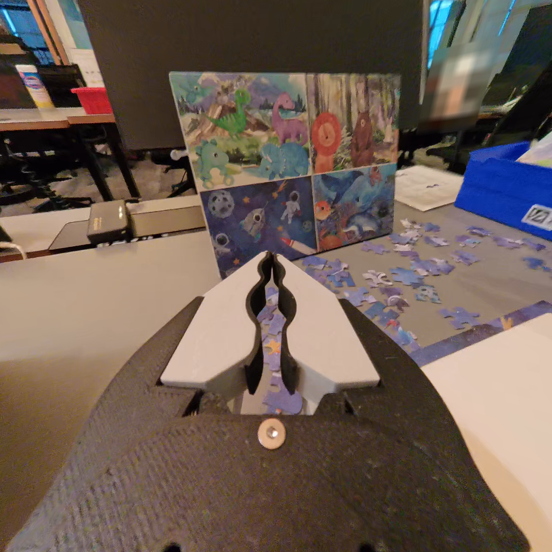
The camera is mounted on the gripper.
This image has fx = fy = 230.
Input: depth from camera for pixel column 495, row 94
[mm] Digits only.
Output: 2968
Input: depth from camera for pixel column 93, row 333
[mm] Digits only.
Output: 241
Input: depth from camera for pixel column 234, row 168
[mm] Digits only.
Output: 271
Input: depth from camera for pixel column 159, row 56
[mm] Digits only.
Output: 242
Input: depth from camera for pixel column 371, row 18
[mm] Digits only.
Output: 315
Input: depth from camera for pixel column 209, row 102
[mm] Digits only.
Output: 243
